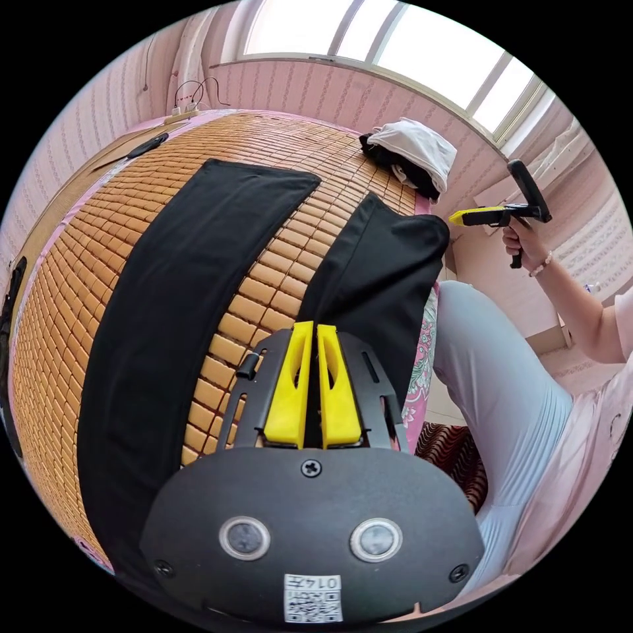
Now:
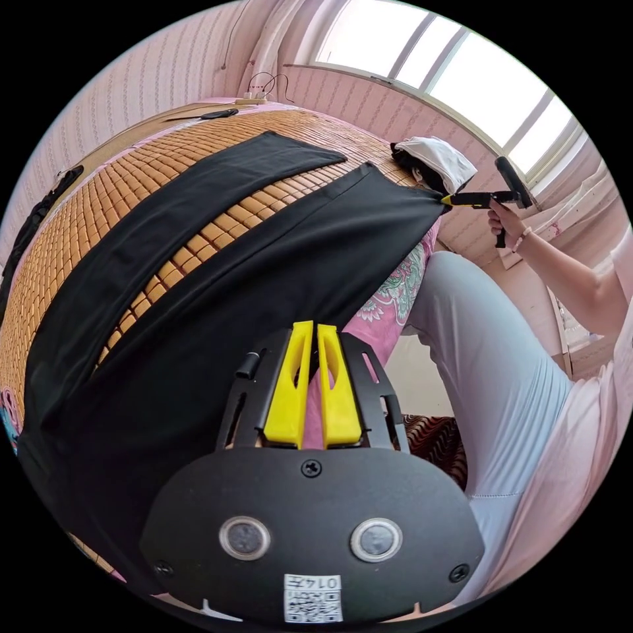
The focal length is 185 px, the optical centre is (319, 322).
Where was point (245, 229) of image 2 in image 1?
hidden
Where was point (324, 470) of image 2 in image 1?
on the gripper
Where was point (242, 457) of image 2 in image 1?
on the gripper
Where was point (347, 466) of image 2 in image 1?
on the gripper
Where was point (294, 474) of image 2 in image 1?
on the gripper
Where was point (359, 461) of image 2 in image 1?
on the gripper
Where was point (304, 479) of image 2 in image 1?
on the gripper
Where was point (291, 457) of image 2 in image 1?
on the gripper
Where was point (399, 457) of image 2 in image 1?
on the gripper
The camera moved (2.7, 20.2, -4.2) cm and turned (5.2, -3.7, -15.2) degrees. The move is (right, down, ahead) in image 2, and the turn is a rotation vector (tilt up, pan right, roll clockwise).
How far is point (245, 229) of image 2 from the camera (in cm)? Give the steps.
Match in image 1: hidden, so can't triangulate
Depth by eye ≈ 24.4 cm
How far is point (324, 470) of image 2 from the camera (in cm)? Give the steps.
Match in image 1: it moves with the camera, so can't triangulate
Depth by eye ≈ 4.5 cm
